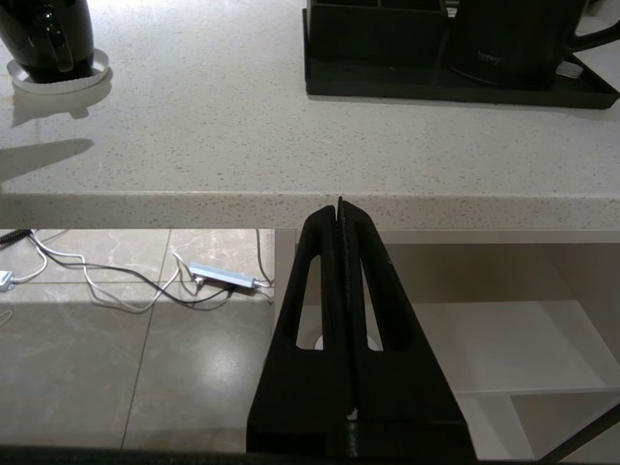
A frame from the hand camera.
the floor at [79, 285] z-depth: 127.8cm
